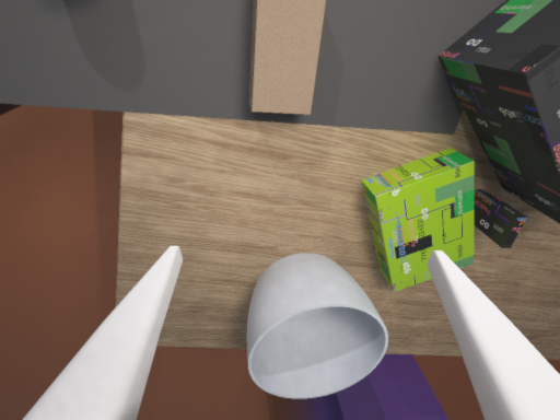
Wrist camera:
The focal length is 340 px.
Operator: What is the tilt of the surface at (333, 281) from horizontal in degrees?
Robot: 85°
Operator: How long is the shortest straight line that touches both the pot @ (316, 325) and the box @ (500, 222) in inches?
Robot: 7 inches
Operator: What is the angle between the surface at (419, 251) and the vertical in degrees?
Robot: 90°
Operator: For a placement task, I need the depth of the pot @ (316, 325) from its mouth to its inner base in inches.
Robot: 5 inches
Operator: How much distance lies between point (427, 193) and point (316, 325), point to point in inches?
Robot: 11 inches
